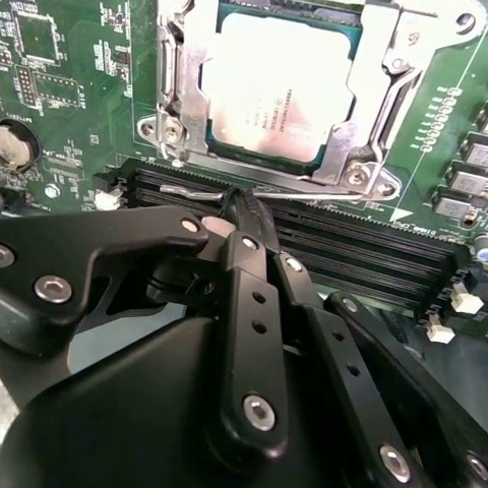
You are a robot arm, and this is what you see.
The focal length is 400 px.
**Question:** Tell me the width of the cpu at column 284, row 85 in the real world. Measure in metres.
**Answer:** About 0.049 m.

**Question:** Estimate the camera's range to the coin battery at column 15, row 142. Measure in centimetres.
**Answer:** Depth: 18.1 cm.

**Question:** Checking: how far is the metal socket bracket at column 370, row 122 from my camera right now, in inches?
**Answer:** 5.1 in or so.

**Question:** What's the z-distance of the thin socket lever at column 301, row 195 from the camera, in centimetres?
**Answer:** That's 16.0 cm.

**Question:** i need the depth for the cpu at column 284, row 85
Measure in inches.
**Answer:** 5.1 in.

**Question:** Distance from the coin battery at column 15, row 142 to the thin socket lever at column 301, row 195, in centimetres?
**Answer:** Roughly 12.9 cm.

